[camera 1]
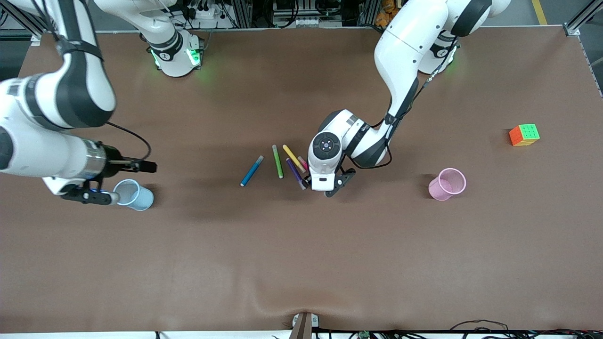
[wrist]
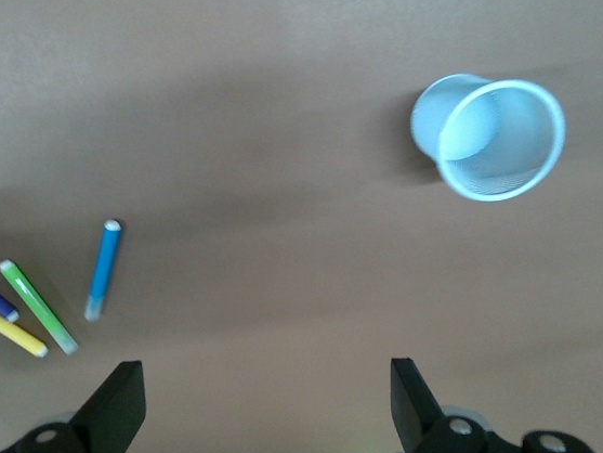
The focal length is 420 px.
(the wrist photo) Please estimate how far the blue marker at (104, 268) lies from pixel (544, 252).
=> 47.7 centimeters
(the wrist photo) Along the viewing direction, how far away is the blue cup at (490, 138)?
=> 39.1 centimeters
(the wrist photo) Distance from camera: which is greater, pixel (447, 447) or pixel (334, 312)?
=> pixel (334, 312)
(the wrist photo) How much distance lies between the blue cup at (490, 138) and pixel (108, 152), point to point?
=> 37.3 centimeters
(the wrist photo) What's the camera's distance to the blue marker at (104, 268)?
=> 46.0 centimeters
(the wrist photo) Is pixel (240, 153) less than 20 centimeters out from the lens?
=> nope
